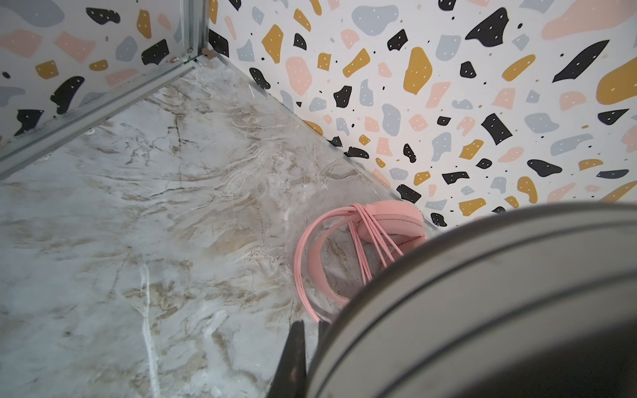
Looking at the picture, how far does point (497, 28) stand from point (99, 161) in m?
0.523

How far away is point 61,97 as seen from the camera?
302 mm

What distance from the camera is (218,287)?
272 millimetres

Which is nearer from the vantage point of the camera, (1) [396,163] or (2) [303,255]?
(2) [303,255]

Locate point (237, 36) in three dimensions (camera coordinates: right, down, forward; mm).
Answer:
(-143, -300, 417)

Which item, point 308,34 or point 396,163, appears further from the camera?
point 396,163

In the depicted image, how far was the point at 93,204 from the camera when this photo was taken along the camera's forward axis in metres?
0.250

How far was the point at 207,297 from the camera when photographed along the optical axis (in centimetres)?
26.2

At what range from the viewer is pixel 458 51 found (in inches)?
12.51

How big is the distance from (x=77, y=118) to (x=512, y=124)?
638 mm

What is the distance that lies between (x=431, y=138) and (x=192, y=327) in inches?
18.17

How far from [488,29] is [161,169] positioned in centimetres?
46.3

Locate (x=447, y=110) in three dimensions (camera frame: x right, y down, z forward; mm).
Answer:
(224, -154, 375)

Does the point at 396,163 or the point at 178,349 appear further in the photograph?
the point at 396,163

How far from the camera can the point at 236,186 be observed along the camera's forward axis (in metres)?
0.336

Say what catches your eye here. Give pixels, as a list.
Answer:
- white-and-black headset [483, 302]

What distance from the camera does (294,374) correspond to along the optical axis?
0.212 feet

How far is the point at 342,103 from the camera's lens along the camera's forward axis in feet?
1.418
